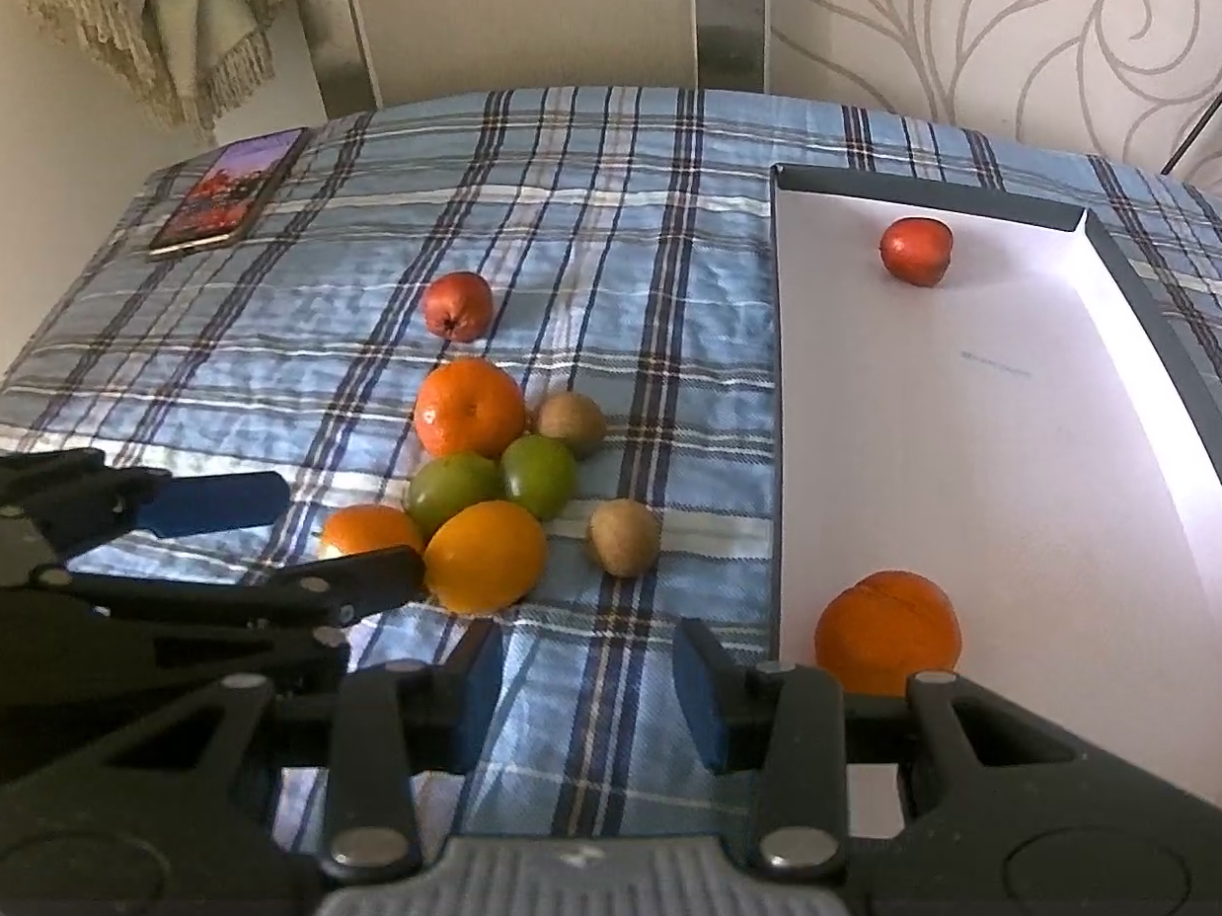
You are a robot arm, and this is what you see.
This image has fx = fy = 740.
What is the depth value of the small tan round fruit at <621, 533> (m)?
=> 0.22
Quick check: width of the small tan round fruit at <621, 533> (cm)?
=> 2
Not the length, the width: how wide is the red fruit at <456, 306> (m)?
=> 0.03
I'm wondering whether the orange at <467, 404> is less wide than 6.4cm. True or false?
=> true
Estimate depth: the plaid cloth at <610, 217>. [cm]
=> 38
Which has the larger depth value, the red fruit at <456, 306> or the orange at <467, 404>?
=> red fruit
